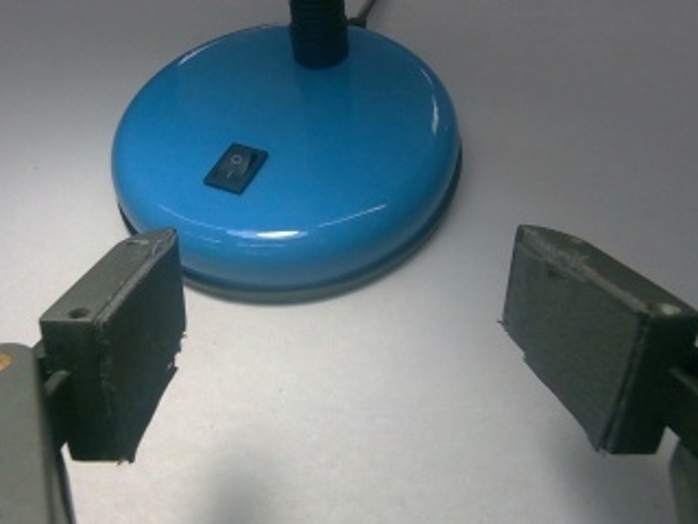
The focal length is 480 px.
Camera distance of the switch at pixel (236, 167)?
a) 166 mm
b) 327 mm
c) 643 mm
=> a)
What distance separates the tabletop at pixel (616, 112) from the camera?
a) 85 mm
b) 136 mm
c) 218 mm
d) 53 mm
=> c)
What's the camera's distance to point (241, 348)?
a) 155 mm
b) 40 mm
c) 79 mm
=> a)
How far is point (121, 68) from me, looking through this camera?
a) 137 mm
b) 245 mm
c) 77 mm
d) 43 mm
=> b)
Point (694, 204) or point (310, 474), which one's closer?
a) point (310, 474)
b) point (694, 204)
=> a)
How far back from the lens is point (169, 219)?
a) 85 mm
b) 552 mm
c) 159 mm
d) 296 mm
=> c)
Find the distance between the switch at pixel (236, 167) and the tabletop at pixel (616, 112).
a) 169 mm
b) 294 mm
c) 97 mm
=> a)
